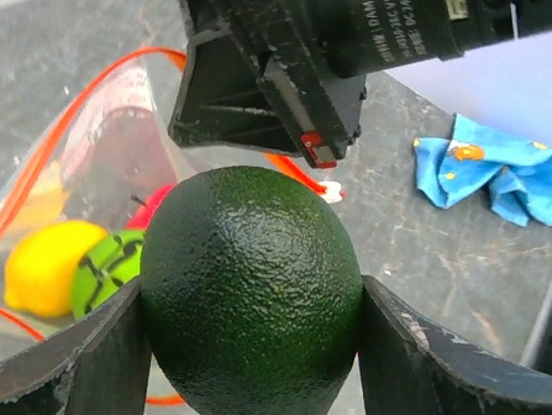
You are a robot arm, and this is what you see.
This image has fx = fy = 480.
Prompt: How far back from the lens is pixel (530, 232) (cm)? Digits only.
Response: 57.9

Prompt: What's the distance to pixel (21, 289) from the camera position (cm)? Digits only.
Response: 33.6

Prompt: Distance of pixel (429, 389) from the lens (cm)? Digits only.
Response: 8.4

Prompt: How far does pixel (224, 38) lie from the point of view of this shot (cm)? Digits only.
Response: 17.2

